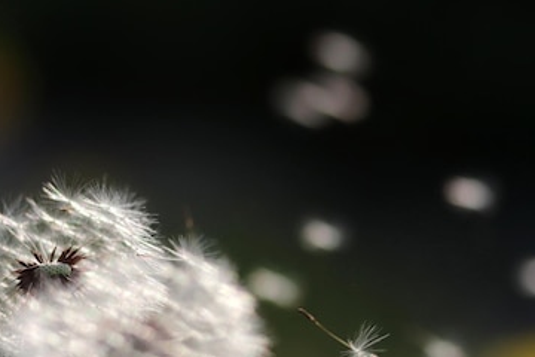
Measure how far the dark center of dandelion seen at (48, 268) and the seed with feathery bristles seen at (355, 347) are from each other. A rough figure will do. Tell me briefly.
My estimate is 6 cm.
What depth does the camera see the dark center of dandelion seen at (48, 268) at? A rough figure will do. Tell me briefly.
About 30 cm from the camera.
